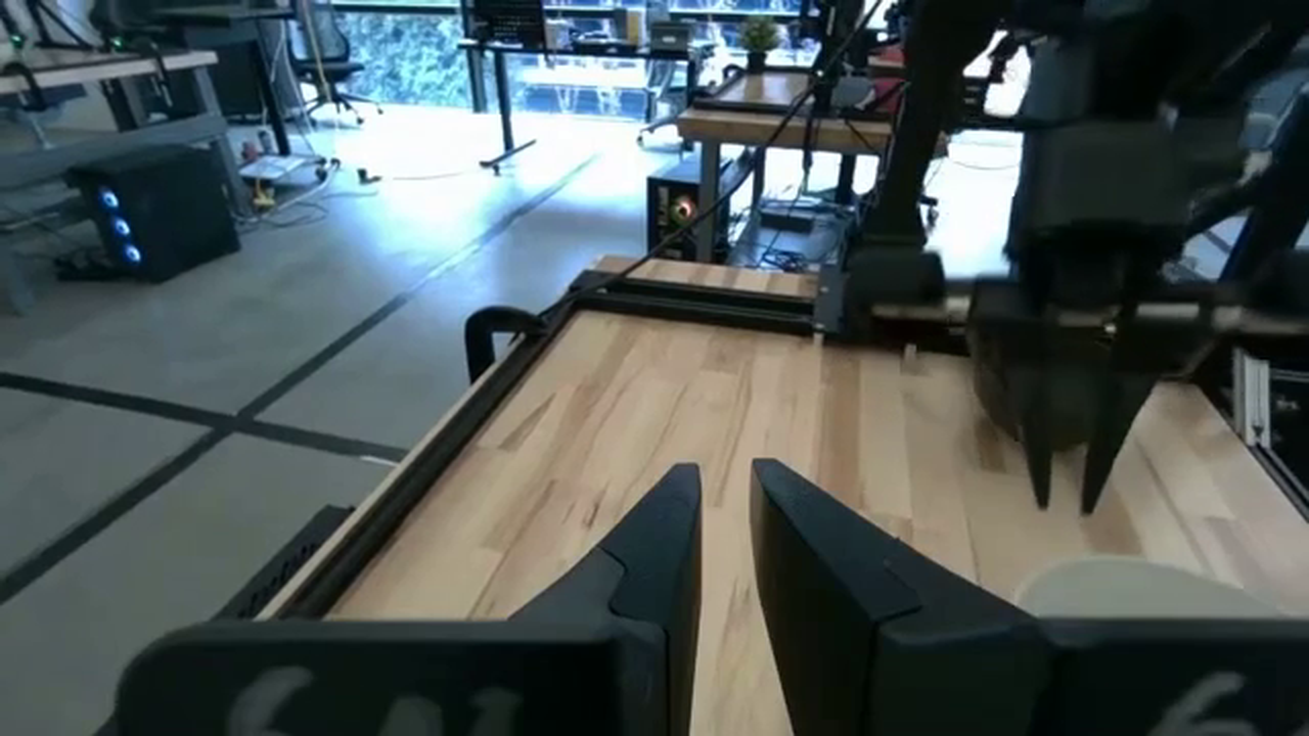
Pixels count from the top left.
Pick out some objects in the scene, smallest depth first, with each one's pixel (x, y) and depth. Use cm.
1. wooden desk: [614, 401]; 69.5 cm
2. wooden desk: [712, 129]; 200.2 cm
3. black computer tower: [673, 191]; 268.8 cm
4. wooden desk: [52, 68]; 277.2 cm
5. green potted plant: [759, 37]; 281.0 cm
6. black computer tower: [158, 213]; 291.9 cm
7. black office chair: [659, 86]; 494.2 cm
8. black office chair: [320, 54]; 509.4 cm

